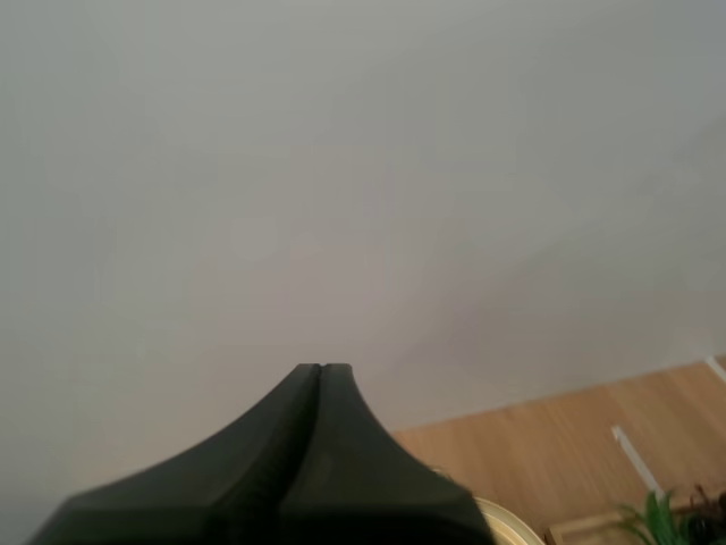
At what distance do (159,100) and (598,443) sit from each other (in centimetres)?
55.3

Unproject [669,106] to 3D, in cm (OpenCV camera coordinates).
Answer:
(22.3, -12.4, 32.6)

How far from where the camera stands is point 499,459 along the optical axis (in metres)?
0.510

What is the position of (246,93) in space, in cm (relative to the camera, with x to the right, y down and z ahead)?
(-7.7, -11.0, 27.2)

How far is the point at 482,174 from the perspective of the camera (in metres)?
0.338

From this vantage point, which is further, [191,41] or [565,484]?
[565,484]

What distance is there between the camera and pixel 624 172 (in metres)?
0.359

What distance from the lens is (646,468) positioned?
1.574ft

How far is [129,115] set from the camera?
270 millimetres

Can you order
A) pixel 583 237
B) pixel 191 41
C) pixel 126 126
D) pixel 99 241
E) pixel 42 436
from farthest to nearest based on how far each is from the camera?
1. pixel 42 436
2. pixel 583 237
3. pixel 99 241
4. pixel 126 126
5. pixel 191 41

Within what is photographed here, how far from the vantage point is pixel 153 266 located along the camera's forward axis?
1.127ft

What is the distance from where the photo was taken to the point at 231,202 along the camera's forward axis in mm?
319

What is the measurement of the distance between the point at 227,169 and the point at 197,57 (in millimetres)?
72

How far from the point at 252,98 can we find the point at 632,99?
26.8 centimetres

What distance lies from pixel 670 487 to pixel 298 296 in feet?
1.443

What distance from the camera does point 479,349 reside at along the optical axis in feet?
1.574

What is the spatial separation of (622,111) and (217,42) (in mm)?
283

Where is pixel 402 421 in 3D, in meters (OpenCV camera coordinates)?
(0.038, 0.187, 0.549)

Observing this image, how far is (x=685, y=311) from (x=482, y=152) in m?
0.354

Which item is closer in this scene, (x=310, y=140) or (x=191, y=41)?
(x=191, y=41)

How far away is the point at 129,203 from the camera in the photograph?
1.007 feet

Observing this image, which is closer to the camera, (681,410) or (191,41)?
(191,41)

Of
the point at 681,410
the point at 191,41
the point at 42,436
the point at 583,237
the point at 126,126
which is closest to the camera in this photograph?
the point at 191,41
